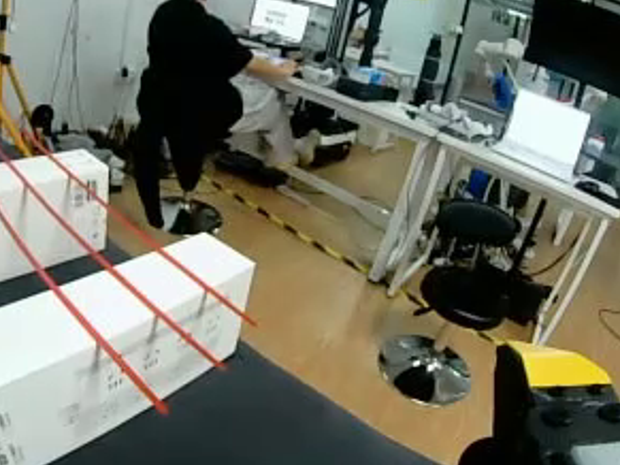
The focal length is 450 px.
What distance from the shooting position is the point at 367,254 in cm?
229.9

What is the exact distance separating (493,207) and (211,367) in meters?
1.406

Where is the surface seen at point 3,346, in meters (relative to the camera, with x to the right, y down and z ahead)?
(-0.176, 0.076, 0.216)

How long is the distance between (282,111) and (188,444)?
2014 millimetres

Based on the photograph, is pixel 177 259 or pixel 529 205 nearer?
pixel 177 259

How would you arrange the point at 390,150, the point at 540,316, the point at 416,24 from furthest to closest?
the point at 416,24 → the point at 390,150 → the point at 540,316

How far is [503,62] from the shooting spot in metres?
2.635

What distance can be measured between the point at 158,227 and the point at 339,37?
199.5 cm

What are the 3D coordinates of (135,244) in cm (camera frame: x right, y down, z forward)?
(-73.8, 6.5, 181.9)

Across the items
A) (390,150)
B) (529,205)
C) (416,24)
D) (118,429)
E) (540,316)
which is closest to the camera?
(118,429)

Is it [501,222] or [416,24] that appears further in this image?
[416,24]

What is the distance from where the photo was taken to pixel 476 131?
5.371 feet

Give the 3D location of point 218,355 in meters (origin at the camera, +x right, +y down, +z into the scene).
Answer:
(-0.080, 0.114, 0.397)

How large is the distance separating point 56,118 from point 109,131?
0.360 metres

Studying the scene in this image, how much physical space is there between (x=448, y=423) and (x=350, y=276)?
0.874 metres

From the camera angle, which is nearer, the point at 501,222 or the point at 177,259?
the point at 177,259

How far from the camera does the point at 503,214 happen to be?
1551mm

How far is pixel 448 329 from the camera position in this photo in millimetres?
1536

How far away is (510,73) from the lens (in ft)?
8.475

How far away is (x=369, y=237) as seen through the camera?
8.063ft

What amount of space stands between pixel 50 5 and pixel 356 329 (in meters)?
2.344

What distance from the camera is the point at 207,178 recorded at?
2.613m

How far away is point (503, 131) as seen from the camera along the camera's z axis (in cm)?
182.8
